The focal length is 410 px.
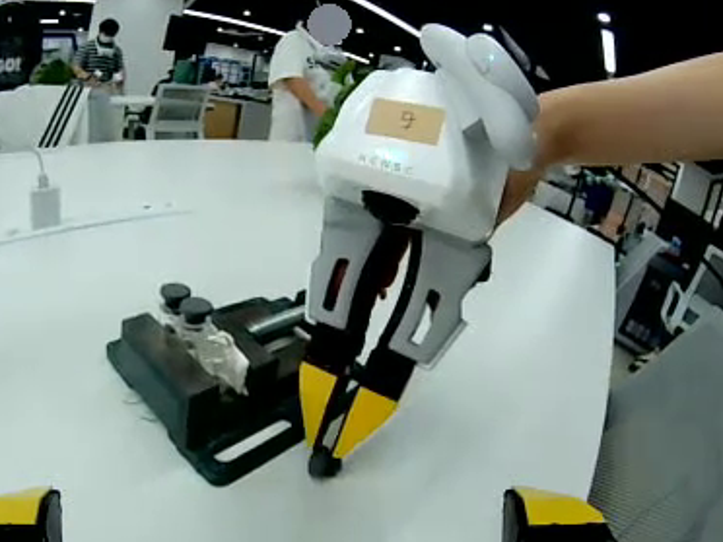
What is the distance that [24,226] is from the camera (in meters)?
0.379

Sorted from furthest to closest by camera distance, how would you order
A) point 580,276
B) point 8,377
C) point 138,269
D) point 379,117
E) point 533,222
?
point 533,222
point 580,276
point 138,269
point 8,377
point 379,117

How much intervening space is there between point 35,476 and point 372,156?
0.213m

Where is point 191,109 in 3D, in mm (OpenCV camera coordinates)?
(-1304, -1352, 2963)

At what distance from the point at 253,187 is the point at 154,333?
562 mm

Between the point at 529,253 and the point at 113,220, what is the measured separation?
790mm

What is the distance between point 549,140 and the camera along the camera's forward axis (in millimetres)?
207

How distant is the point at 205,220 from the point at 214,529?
43.5 cm

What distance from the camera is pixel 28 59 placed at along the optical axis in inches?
60.52

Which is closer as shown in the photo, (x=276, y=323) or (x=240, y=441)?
(x=240, y=441)

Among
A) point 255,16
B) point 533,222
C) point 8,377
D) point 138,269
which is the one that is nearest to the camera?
point 8,377

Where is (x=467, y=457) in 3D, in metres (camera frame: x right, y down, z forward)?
(0.076, 0.121, 0.251)

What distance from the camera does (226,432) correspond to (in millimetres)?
206

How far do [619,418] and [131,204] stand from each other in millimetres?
666

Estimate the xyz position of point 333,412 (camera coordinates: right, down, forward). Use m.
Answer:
(-0.013, 0.072, 0.201)

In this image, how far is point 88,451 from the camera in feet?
0.542

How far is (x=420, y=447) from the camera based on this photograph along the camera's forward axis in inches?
9.80

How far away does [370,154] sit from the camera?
0.133m

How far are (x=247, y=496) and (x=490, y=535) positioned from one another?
0.466 ft

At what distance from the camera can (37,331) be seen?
0.233 m

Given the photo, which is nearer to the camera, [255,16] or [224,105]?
[224,105]

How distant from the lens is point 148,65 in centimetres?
440.4
